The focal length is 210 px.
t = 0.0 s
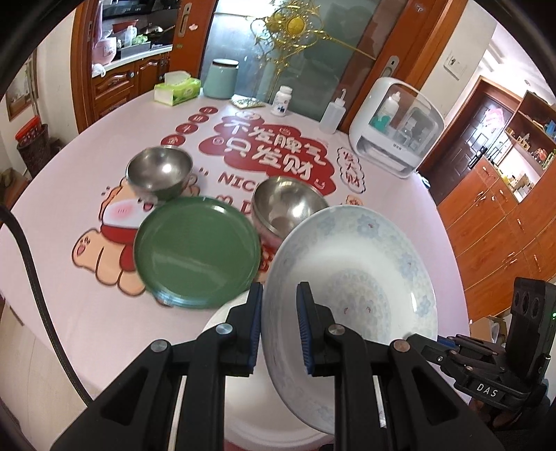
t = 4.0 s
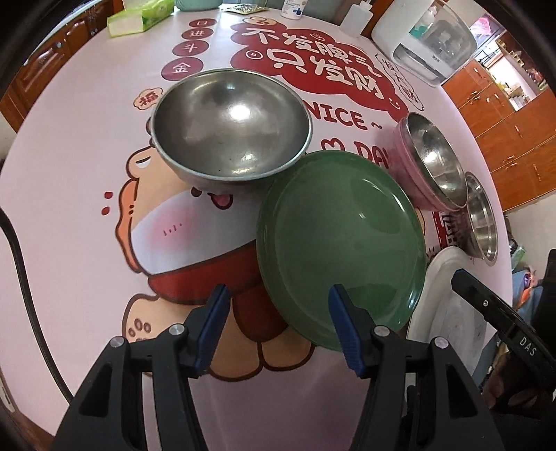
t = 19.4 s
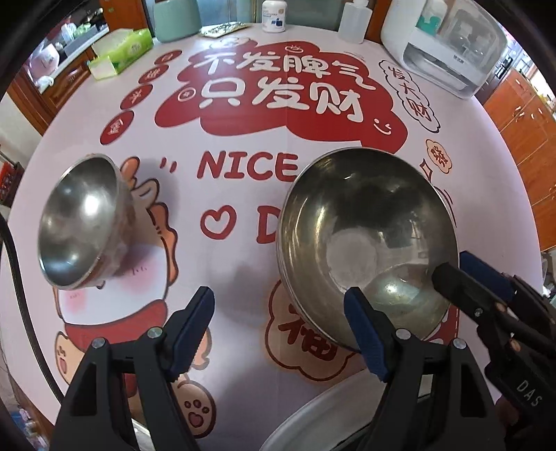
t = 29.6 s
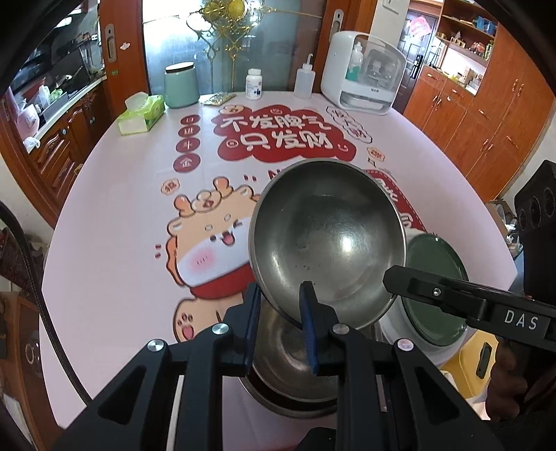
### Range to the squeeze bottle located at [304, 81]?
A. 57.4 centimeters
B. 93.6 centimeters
A

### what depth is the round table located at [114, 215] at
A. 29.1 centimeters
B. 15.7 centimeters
A

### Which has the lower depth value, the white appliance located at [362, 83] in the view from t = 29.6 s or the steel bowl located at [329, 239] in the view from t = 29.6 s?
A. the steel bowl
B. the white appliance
A

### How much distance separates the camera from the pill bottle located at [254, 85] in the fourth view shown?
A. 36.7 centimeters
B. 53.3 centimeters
B

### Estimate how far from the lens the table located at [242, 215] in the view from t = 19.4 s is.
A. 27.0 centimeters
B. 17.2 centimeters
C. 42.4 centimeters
B

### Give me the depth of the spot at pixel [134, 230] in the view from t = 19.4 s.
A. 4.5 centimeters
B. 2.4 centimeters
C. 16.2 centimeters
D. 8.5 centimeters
C

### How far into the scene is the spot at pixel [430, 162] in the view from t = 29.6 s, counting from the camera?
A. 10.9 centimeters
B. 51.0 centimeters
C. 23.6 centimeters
B

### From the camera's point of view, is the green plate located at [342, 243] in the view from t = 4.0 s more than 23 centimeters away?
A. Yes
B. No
B

